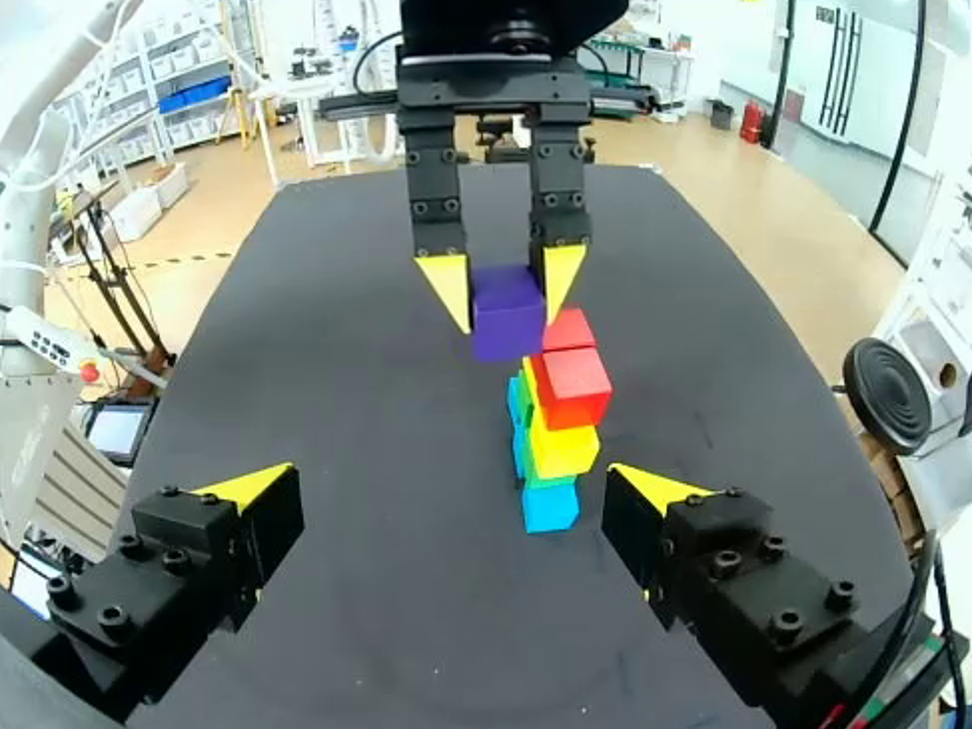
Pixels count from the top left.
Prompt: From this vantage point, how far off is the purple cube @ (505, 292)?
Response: 18.2 centimeters.

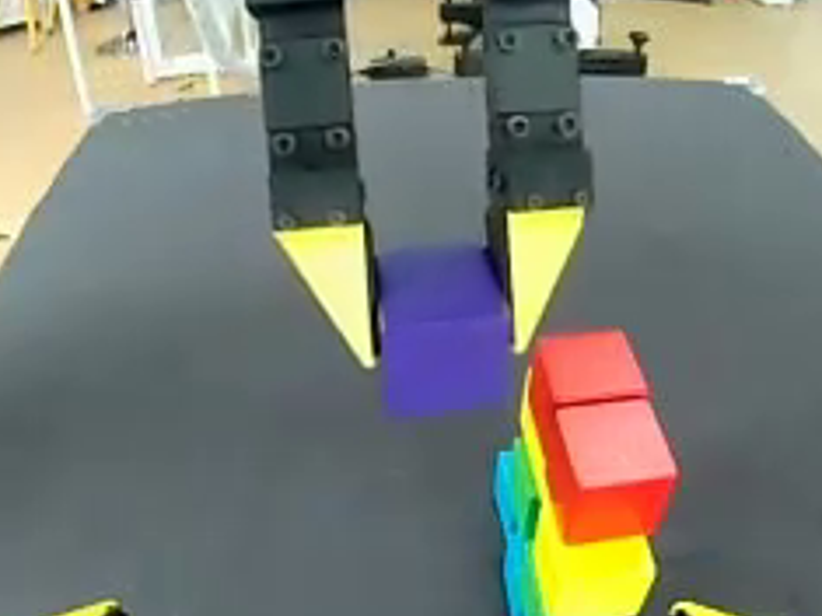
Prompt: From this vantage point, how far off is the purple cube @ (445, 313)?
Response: 17.3 centimeters.

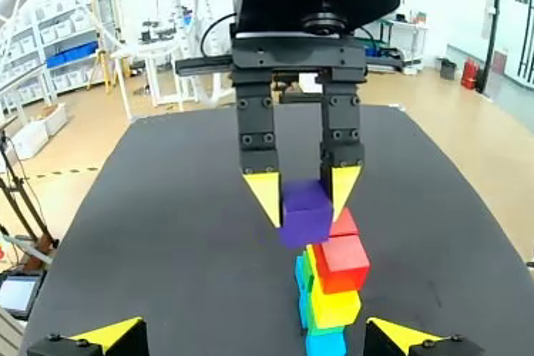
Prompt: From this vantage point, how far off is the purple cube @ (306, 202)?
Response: 18.3 centimeters.

